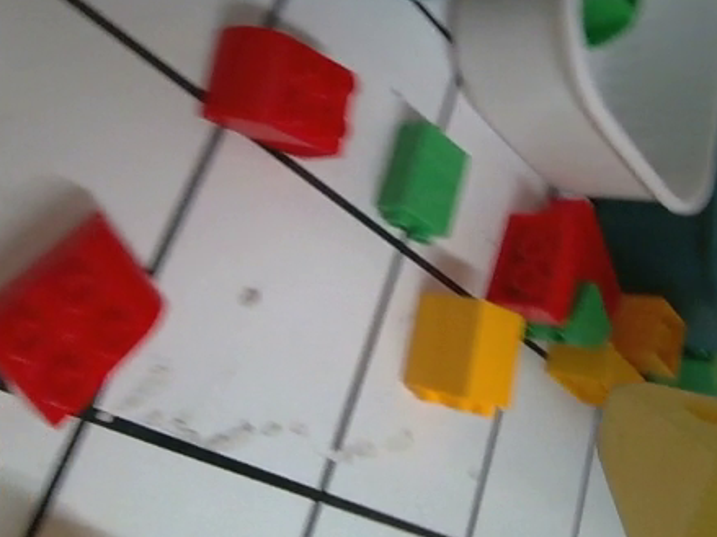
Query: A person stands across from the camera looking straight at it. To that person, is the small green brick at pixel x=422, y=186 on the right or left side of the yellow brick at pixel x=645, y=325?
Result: right
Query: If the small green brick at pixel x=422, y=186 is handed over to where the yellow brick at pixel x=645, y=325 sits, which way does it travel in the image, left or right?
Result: right
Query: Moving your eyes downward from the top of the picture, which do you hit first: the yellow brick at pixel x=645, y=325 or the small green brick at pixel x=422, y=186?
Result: the small green brick
